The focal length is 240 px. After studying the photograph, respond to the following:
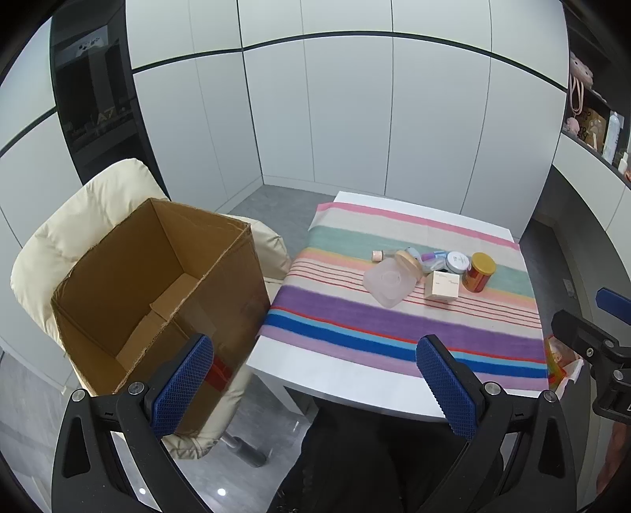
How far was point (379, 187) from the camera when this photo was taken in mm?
1333

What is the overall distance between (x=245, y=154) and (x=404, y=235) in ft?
4.276

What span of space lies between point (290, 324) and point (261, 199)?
4.387ft

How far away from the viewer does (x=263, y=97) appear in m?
1.205

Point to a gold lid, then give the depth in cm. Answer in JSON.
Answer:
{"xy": [483, 262], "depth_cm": 38.4}

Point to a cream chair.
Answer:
(78, 224)

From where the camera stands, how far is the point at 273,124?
4.353 feet

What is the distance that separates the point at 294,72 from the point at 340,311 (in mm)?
1313

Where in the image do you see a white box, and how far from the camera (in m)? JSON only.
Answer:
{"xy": [442, 285], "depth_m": 0.367}

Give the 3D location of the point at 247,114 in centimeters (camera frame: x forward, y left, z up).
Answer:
(129.9, 42.6, 98.5)

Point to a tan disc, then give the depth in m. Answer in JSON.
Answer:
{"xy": [409, 261], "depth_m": 0.407}

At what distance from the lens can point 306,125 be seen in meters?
1.245

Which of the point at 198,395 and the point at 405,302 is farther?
the point at 405,302

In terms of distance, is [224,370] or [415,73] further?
[415,73]

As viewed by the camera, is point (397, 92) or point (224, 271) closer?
point (224, 271)

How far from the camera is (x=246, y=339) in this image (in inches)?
15.49

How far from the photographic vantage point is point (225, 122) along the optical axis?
3.852 feet

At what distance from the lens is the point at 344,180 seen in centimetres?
141.1

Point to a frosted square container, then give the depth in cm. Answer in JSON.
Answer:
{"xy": [389, 283], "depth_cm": 41.5}

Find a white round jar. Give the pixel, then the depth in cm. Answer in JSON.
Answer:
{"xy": [457, 261], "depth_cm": 45.1}

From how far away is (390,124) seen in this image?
3.408ft

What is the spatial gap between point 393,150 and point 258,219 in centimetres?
87.5

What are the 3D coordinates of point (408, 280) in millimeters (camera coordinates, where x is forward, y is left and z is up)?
(416, -172, -24)
